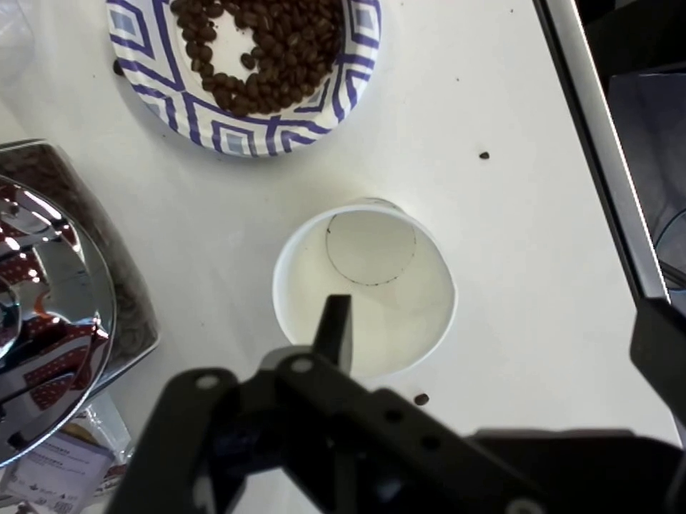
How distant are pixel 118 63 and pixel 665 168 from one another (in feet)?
3.702

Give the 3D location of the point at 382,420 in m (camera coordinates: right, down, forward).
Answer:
(0.007, 0.028, 0.089)

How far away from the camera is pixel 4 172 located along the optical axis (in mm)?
267

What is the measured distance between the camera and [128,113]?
35.2 centimetres

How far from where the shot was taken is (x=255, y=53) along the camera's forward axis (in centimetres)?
32.9

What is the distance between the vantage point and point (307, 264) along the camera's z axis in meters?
0.342

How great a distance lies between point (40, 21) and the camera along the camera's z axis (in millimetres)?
342

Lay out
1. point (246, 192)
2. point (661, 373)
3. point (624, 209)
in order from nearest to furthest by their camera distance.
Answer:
1. point (661, 373)
2. point (246, 192)
3. point (624, 209)

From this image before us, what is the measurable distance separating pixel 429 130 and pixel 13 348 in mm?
250

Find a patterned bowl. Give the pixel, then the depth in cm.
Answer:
(238, 135), 31.7 cm

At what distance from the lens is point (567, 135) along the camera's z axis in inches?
12.95

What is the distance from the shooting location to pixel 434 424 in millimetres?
88

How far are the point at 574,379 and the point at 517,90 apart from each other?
0.694 ft

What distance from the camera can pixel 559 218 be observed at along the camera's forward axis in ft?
1.129

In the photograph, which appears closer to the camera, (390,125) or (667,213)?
(390,125)

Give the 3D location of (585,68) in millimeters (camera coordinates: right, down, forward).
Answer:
(173, -135, 361)

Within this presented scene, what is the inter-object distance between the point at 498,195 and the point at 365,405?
278 millimetres
